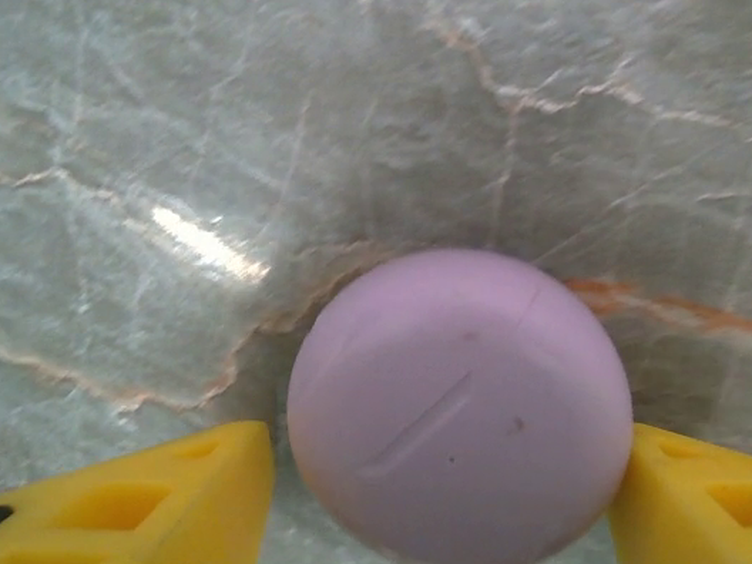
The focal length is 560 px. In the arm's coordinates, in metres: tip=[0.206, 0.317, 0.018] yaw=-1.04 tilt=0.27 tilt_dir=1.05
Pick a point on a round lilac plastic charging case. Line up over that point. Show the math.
Round lilac plastic charging case: at (457, 405)
Going straight down, the gripper lands at: (436, 446)
Offset right in the picture ≈ 0.005 m
Offset up in the picture ≈ 0.018 m
Picture right, in the arm's axes = (cos(yaw), sin(yaw)) = (cos(-1.04), sin(-1.04)) = (0.506, -0.862)
Picture up, in the arm's axes = (-sin(yaw), cos(yaw)) = (0.862, 0.506)
Move = offset right × picture right + offset up × picture up = 0.005 × (0.506, -0.862) + 0.018 × (0.862, 0.506) = (0.018, 0.005) m
Goal = tip + move = (0.206, 0.317) + (0.018, 0.005) = (0.224, 0.322) m
Length of the move = √(0.018² + 0.005²) = 0.019 m
Lined up to begin with (within 0.02 m)? 0.019 < 0.02, so yes
